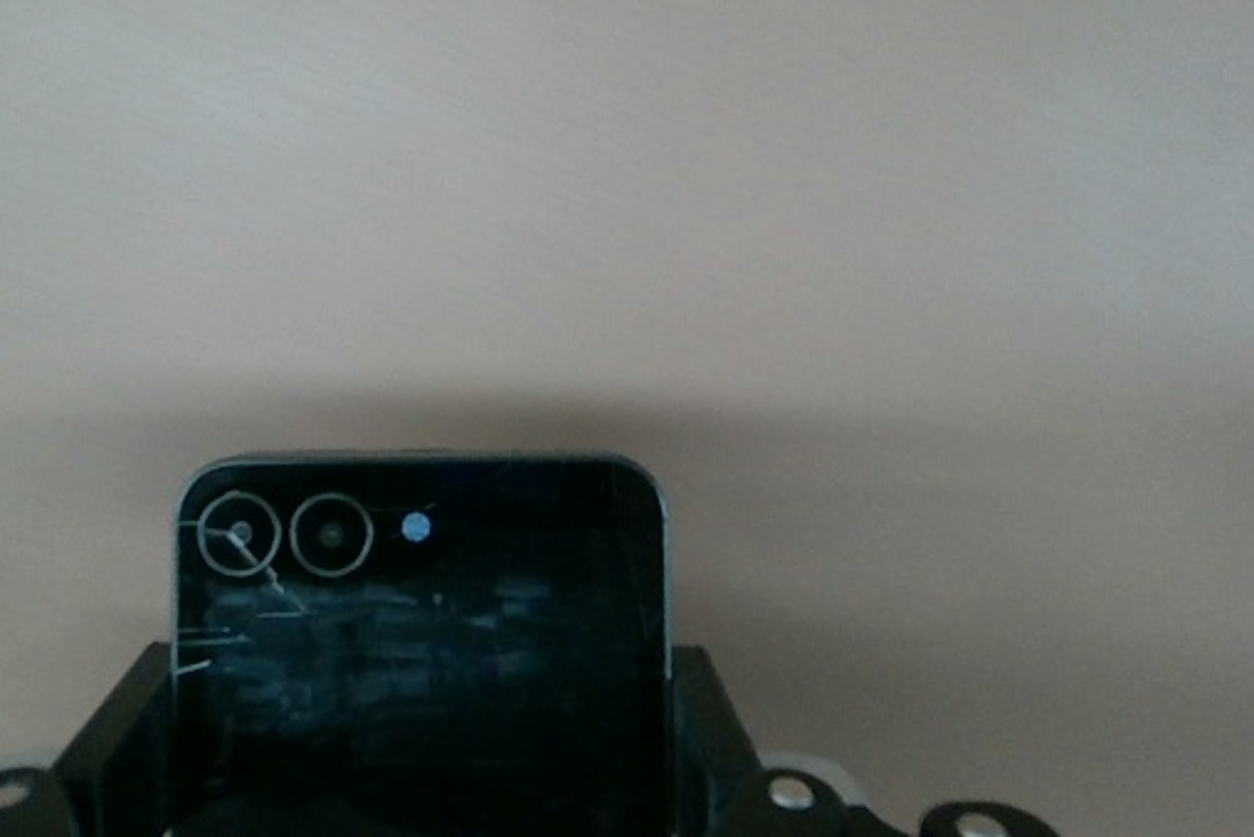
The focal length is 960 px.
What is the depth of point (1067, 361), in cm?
24.0
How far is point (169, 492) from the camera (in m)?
0.229
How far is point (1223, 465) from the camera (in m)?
0.244
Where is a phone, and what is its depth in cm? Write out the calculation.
Location: (420, 648)
Opposite edges: (174, 677), (670, 677)
Size in pixels = 670 - 174 = 496 px
Actual size ≈ 7.2 cm
Distance from the camera = focal length * actual size / size in pixels = 960 * 7.2 / 496 = 13.9 cm
